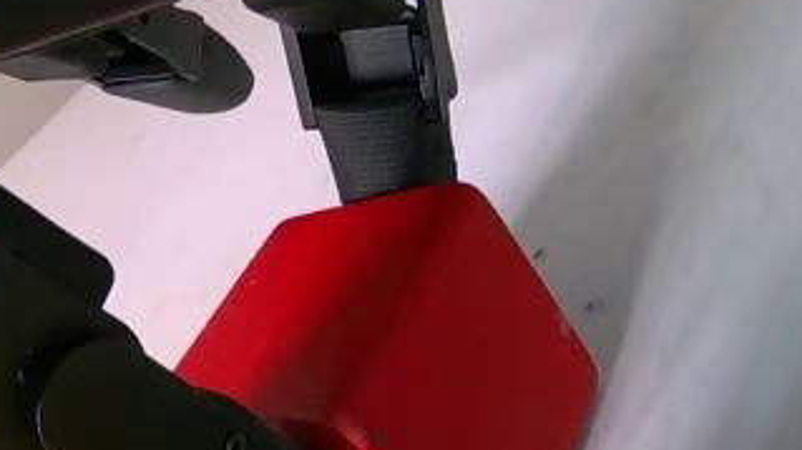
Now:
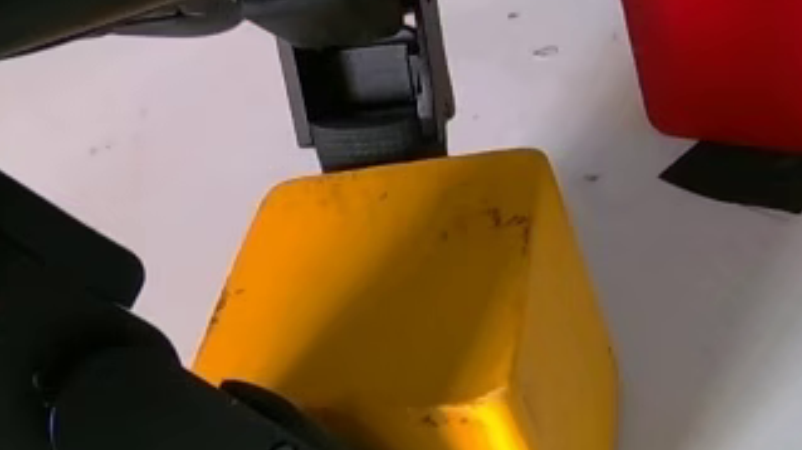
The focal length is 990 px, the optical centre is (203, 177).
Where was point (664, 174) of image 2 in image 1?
out of view
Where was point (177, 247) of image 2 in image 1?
out of view
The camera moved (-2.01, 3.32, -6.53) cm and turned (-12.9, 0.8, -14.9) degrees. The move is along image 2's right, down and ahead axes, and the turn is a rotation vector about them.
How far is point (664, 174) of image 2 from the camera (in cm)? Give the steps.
In image 1: out of view, so can't triangulate
Estimated depth ≈ 19.7 cm
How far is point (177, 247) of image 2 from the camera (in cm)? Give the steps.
In image 1: out of view, so can't triangulate
Estimated depth ≈ 26.1 cm
